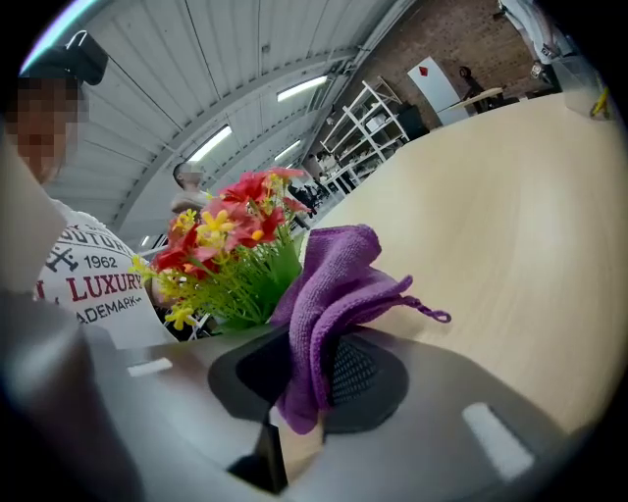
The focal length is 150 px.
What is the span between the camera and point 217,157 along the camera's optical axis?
2927 millimetres

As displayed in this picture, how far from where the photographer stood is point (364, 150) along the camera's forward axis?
408.9 cm

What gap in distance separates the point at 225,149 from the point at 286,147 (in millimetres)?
2658

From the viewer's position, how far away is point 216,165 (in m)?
3.181

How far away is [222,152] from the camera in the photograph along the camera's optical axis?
2905mm

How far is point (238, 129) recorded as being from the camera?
8.599ft

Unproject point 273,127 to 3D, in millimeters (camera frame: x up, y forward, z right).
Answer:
(3475, 3523, -1047)

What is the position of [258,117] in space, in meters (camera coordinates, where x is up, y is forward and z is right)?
(3.048, 2.673, -1.184)

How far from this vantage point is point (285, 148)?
4.868 meters

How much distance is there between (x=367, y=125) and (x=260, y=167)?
3.867 metres

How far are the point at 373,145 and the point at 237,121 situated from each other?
3.416 metres

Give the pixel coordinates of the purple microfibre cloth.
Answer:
[338,280]

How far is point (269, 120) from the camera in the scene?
3.094 metres

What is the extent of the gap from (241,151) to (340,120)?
116.68 inches

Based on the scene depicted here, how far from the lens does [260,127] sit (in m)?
3.162
